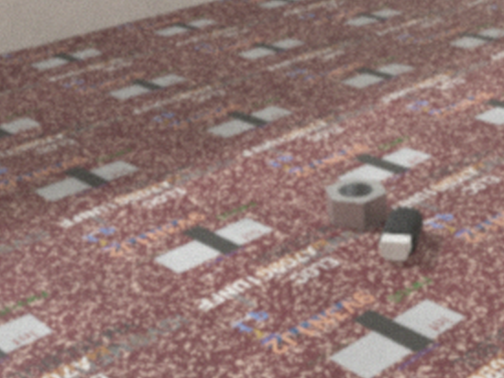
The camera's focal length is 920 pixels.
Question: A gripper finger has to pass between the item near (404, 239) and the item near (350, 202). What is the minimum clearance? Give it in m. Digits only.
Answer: 0.013

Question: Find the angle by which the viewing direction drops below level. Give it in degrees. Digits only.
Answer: 24

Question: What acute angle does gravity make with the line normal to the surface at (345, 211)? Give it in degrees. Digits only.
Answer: 89

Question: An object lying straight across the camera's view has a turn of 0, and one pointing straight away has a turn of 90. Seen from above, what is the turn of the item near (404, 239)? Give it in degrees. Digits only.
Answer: 72

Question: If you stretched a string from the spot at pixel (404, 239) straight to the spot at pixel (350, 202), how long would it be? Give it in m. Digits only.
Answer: 0.059

